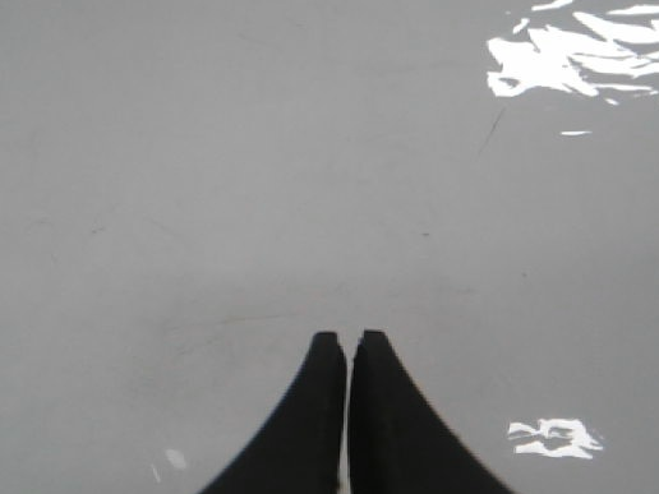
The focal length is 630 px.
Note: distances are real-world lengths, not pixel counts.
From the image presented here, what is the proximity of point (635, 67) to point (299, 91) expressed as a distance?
4.15 inches

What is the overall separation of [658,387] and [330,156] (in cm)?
11.4

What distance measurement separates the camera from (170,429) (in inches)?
7.68

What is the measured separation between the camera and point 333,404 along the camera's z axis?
89 millimetres

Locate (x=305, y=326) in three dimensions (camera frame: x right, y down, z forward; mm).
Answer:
(-7, 24, 194)

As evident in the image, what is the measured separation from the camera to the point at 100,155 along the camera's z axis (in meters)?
0.22

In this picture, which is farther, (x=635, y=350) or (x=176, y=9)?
(x=176, y=9)

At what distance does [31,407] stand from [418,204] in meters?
0.14

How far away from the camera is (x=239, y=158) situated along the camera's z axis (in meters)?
0.21

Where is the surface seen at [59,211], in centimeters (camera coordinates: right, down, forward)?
(-9.1, -1.2, 21.6)

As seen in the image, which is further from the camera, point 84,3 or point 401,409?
point 84,3

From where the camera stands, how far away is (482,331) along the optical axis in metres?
0.18

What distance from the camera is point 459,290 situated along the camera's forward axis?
0.610 ft

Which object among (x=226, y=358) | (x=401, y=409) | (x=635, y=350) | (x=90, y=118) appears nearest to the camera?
(x=401, y=409)

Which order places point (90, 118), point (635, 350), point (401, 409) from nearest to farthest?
point (401, 409), point (635, 350), point (90, 118)

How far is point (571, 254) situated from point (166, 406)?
12.8 cm

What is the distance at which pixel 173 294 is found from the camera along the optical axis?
20.3 centimetres

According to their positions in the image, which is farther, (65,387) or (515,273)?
(65,387)

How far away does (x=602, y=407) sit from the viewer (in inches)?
6.78

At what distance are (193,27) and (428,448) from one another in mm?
185

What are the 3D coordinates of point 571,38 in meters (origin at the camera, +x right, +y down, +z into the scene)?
(0.076, -0.065, 0.193)

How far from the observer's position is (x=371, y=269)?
19.3cm
